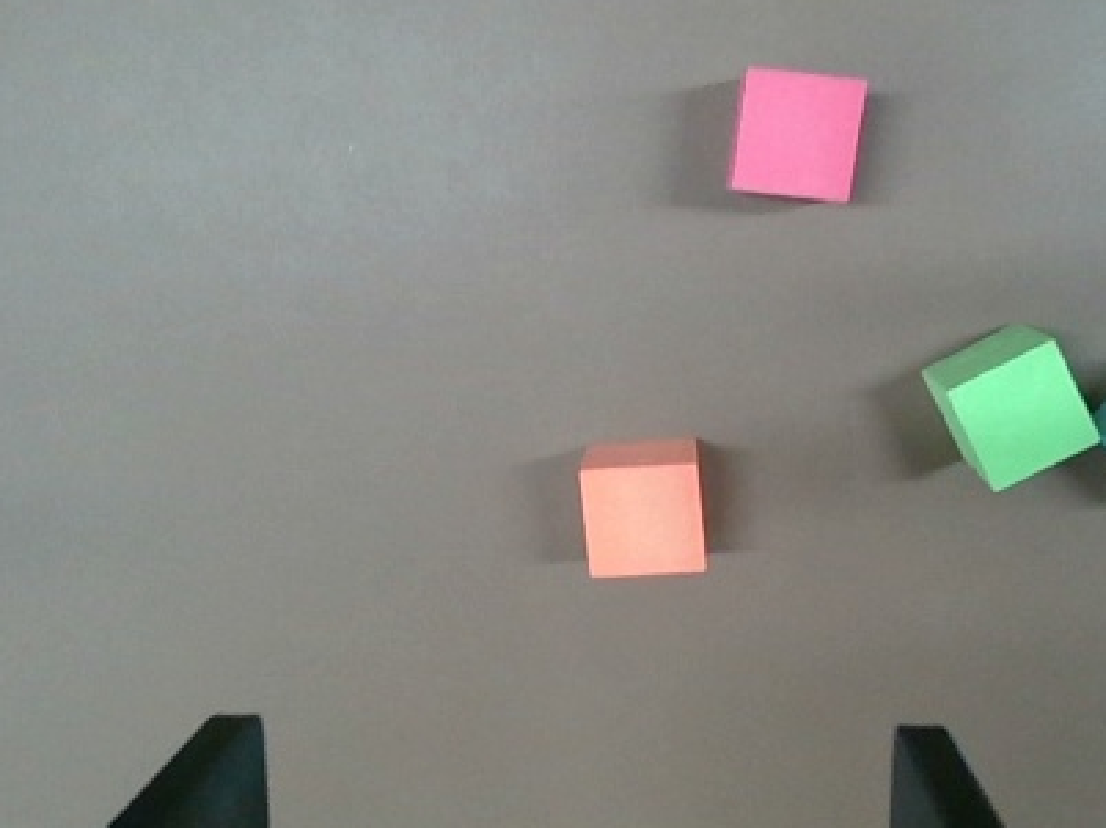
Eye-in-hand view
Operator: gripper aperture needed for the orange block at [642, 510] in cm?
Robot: My estimate is 6.4 centimetres.
